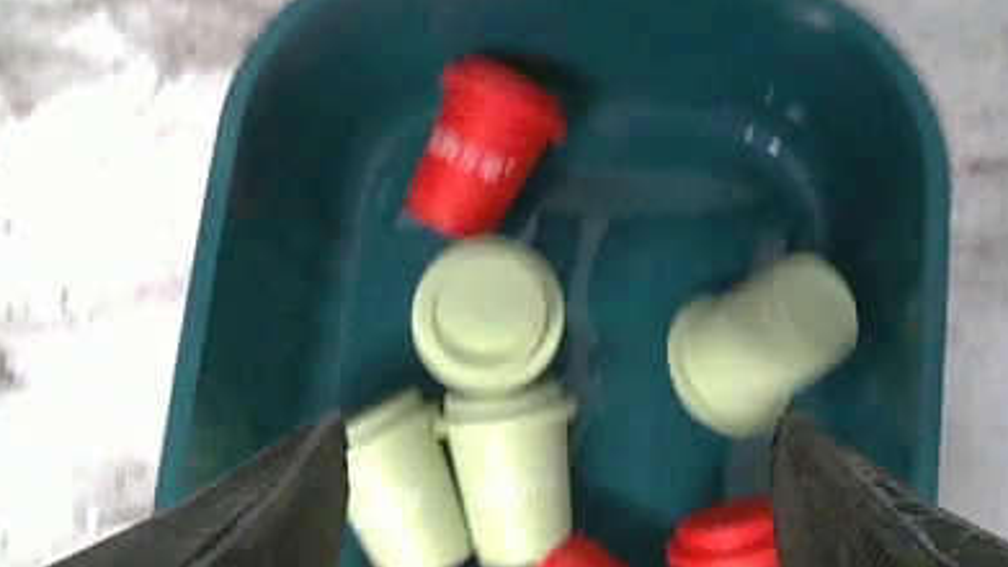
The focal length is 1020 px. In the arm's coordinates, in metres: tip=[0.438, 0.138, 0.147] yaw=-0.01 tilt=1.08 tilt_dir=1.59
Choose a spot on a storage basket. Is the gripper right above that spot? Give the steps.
Storage basket: at (852, 143)
Going straight down, the gripper lands at: (571, 488)
Gap right in the image ≈ 0.071 m
Gap up in the image ≈ 0.085 m
Image right, in the arm's axes = (cos(yaw), sin(yaw)) = (cos(-0.01), sin(-0.01)) = (1.000, -0.010)
Image up, in the arm's axes = (-sin(yaw), cos(yaw)) = (0.010, 1.000)
Move = gap right × image right + gap up × image up = 0.071 × (1.000, -0.010) + 0.085 × (0.010, 1.000) = (0.072, 0.084) m
Goal = tip + move = (0.438, 0.138) + (0.072, 0.084) = (0.510, 0.222) m
Distance to move = √(0.072² + 0.084²) = 0.111 m
Lined up (within 0.02 m)? 0.111 ≥ 0.02, so no
